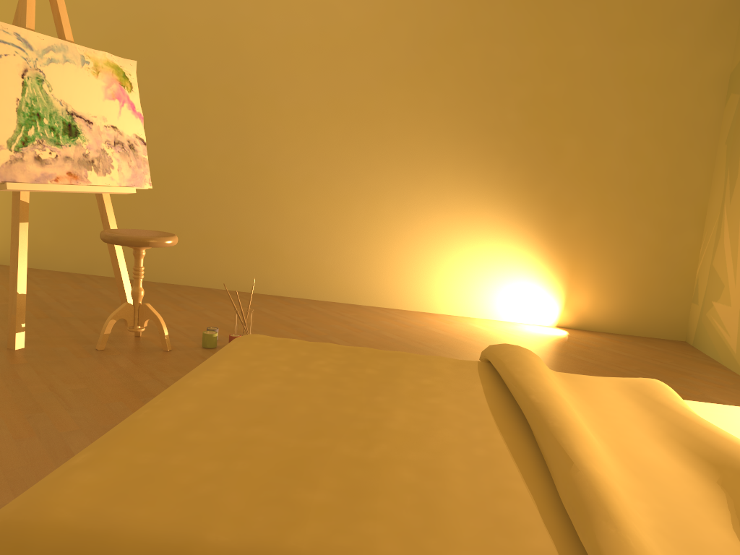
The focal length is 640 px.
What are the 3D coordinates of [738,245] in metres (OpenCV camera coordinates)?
(2.20, -0.19, 3.83)

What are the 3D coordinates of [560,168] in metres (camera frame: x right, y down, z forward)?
(1.31, -0.75, 4.39)

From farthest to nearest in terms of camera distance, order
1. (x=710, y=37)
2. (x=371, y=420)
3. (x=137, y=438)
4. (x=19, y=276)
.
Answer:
1. (x=710, y=37)
2. (x=19, y=276)
3. (x=371, y=420)
4. (x=137, y=438)

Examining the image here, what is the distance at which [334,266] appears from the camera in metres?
4.66

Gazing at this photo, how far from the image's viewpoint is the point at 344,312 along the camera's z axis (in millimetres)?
4357

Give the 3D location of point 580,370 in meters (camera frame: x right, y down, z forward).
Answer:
(1.13, 0.50, 3.43)

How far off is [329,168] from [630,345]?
2361mm

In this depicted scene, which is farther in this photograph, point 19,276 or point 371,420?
point 19,276

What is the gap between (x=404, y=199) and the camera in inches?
179

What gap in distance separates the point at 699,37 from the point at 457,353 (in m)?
2.67

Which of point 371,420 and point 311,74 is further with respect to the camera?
point 311,74

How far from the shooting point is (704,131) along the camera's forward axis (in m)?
4.26

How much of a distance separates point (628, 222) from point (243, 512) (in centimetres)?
408

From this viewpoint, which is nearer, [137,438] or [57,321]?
[137,438]

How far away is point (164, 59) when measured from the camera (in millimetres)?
4593

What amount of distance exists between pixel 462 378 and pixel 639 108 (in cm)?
340

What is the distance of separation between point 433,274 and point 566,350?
113 centimetres

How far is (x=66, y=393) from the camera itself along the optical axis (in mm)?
2405

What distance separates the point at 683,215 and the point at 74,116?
12.4ft

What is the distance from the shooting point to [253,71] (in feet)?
14.9

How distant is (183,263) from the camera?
15.7ft

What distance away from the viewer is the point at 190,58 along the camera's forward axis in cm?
457

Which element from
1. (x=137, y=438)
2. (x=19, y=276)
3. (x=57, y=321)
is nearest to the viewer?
(x=137, y=438)
